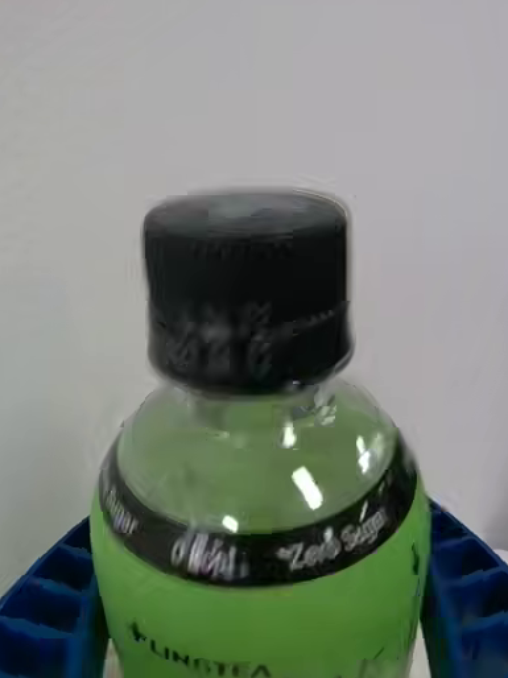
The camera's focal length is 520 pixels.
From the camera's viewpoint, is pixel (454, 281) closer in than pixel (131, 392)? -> no
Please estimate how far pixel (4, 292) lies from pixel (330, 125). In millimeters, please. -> 160 mm
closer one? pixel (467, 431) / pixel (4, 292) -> pixel (4, 292)
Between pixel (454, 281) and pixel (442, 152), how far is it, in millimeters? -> 87 mm
